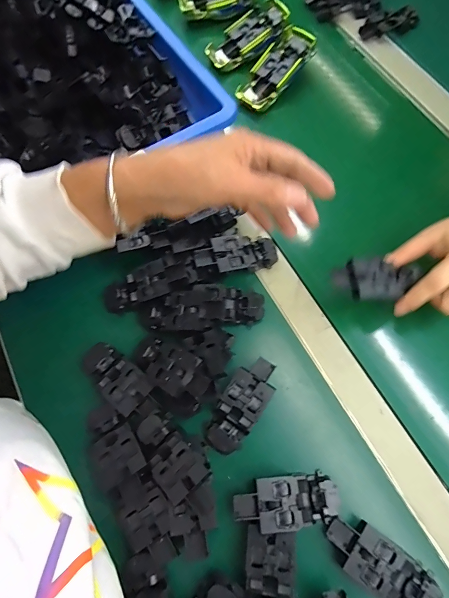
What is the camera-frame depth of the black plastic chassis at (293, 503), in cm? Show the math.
Edge pixels: (233, 509), (339, 498)
Real size parallel to the image plane ≈ 10.1 cm
Size in pixels = √((339 - 233)² + (509 - 498)²) = 107 px
Focal length ≈ 340 px
Distance from the camera = focal length · real size / size in pixels = 340 · 10.1 / 107 = 32.1 cm
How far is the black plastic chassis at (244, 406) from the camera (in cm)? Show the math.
Edge pixels: (267, 361), (214, 448)
Real size parallel to the image plane ≈ 10.6 cm
Size in pixels = √((267 - 214)² + (448 - 361)²) = 102 px
Distance from the camera = focal length · real size / size in pixels = 340 · 10.6 / 102 = 35.3 cm
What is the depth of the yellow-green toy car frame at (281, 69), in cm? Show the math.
Edge pixels: (306, 31), (246, 107)
Real size parallel to the image plane ≈ 14.5 cm
Size in pixels = √((306 - 246)² + (107 - 31)²) = 97 px
Distance from the camera = focal length · real size / size in pixels = 340 · 14.5 / 97 = 50.8 cm
